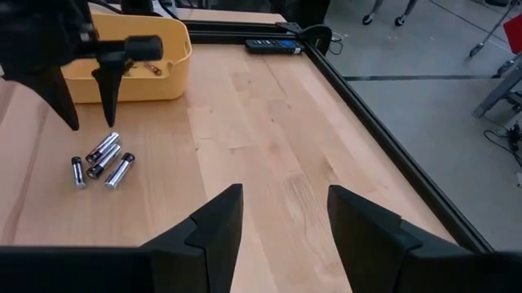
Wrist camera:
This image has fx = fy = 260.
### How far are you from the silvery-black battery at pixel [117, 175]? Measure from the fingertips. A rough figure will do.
About 268 millimetres.

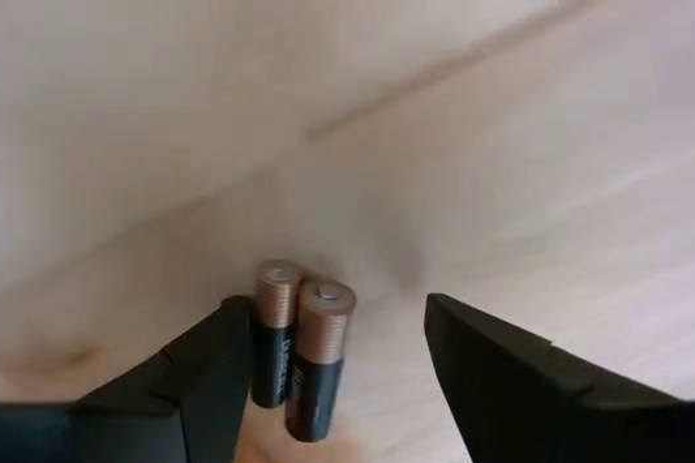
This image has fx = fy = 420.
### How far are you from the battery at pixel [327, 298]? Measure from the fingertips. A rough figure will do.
About 14 millimetres.

